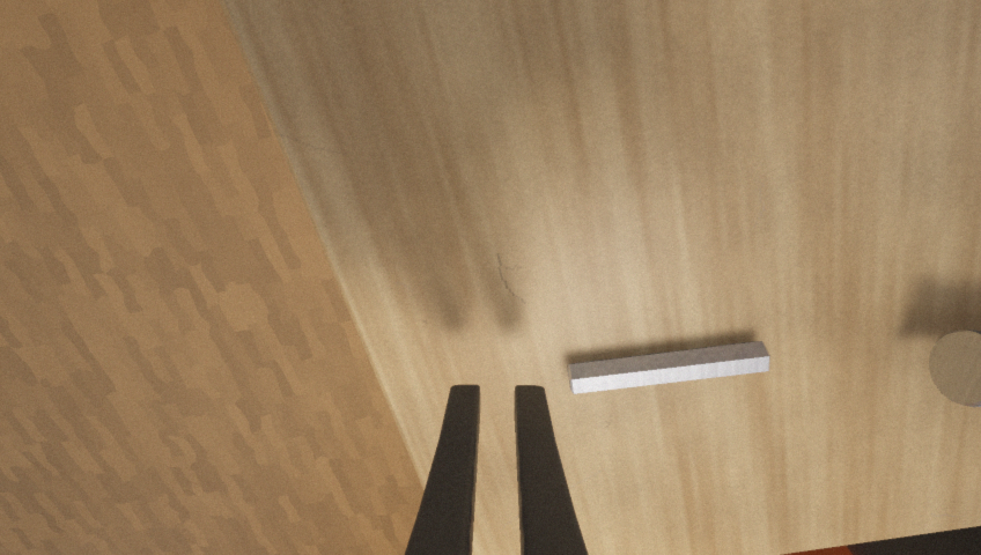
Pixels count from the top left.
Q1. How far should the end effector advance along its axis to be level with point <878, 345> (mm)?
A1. To be level with point <878, 345>, the gripper must still advance 18 mm.

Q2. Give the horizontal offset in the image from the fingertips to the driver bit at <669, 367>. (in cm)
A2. The left/right gap between the gripper fingers and the driver bit at <669, 367> measures 4.0 cm right.

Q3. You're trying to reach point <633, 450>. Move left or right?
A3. With respect to the fingers, point <633, 450> is located on the right.

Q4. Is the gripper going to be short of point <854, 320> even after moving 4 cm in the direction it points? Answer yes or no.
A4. no

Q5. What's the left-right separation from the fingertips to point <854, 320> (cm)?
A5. Lining my fingers up with point <854, 320> takes a sideways move of 8.4 cm right.

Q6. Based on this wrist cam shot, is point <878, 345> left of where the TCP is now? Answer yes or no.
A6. no

